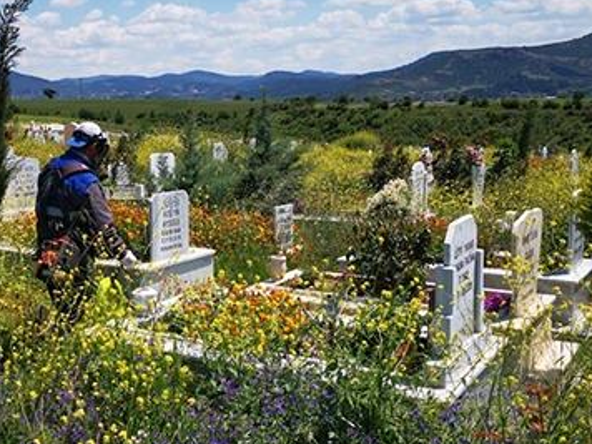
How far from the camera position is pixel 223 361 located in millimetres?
4250

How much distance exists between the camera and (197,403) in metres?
3.90

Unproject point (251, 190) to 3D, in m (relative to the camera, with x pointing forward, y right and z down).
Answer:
(13.70, -0.75, -0.54)

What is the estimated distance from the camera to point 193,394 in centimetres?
462

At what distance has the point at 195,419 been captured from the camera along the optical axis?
12.3 feet

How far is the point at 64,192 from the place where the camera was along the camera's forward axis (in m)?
6.14

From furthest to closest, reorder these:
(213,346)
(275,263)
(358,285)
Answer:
(275,263)
(358,285)
(213,346)

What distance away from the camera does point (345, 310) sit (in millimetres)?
5720

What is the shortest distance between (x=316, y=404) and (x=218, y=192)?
9040mm

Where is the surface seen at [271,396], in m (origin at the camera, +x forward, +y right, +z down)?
(3.84, -0.12, 0.84)

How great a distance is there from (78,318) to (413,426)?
10.1 feet

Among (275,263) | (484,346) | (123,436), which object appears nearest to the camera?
(123,436)

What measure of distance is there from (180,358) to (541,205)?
745 cm

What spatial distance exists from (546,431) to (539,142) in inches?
1231

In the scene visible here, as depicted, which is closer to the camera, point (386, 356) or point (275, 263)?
point (386, 356)

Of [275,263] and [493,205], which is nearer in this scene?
[275,263]

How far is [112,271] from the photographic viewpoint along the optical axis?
7.69m

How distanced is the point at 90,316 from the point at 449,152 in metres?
14.0

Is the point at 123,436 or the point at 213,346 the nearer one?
the point at 123,436

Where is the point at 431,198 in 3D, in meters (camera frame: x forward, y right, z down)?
(14.16, 2.30, -0.39)

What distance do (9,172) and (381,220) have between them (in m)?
6.20

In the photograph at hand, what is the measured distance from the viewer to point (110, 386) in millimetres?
4144

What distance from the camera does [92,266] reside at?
610cm
